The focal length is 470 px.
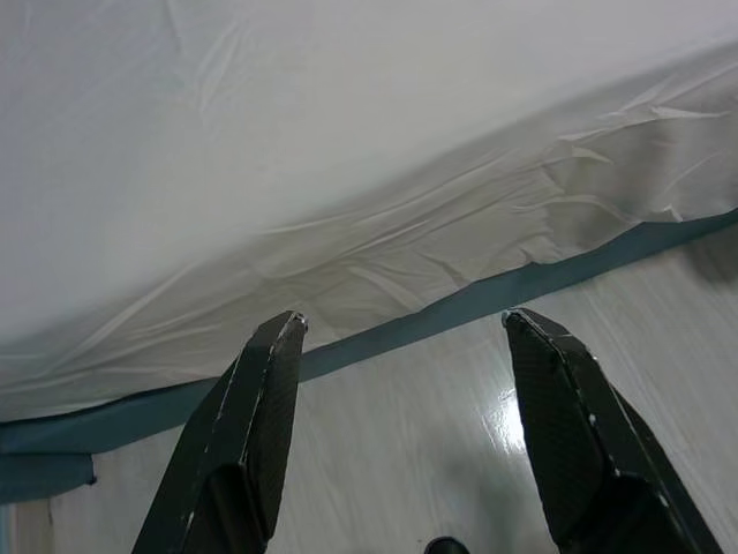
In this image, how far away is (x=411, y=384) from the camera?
2.310 ft

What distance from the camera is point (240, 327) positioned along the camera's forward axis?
0.43m

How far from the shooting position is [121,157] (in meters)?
0.40

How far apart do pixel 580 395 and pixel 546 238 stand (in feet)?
1.43

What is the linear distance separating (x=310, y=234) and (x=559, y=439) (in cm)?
29.6

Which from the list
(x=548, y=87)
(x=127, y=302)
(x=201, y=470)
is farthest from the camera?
(x=127, y=302)

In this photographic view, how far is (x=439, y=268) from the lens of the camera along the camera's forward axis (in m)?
0.43

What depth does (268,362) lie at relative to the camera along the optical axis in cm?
8.3

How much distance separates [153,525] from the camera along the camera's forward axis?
0.198ft

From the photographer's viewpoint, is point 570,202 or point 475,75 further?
point 570,202

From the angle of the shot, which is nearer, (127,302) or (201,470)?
(201,470)

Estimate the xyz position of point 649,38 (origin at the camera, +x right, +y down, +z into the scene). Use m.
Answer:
(0.207, -0.175, 0.338)

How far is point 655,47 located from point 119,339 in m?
0.49

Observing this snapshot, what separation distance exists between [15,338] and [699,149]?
59.0 cm

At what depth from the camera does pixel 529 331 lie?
98 mm

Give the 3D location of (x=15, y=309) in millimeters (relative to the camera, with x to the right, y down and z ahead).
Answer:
(-288, 29, 370)

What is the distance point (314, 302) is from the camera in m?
0.44

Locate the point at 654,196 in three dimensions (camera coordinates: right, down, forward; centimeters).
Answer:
(27.0, -7.4, 43.3)

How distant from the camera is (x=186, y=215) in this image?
1.201ft

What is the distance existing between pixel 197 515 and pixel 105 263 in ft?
1.20

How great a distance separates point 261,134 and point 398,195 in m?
0.13

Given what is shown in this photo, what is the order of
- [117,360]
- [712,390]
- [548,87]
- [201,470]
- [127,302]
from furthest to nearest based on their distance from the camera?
[712,390] > [117,360] > [127,302] > [548,87] > [201,470]
